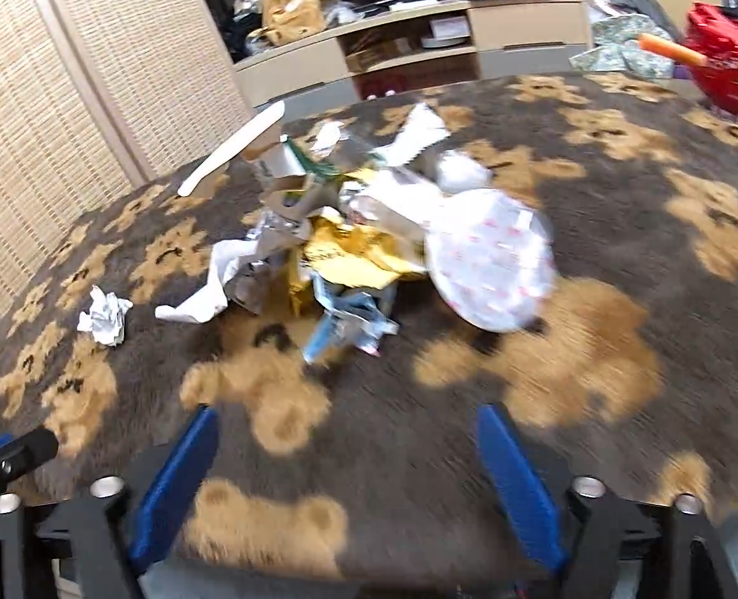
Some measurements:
Question: Guess how far the white paper plate at pixel (492, 265) is from the lens. (Unit: cm) Leave out the unit.
Answer: 17.8

Question: The TV cabinet at pixel (409, 44) and the bear-patterned blanket at pixel (631, 272): distance in cm? Leave out the unit.
Answer: 159.1

Question: For the bear-patterned blanket at pixel (631, 272) and pixel (166, 282), whose distance to the camera is larger?
Answer: pixel (166, 282)

